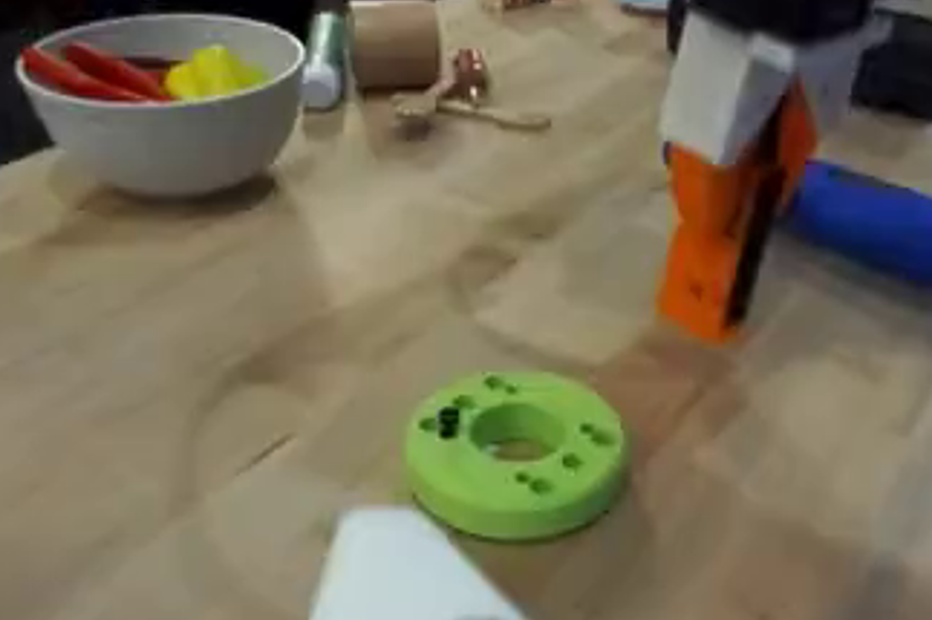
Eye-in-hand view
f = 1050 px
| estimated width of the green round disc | 0.085 meters |
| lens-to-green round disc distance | 0.443 meters |
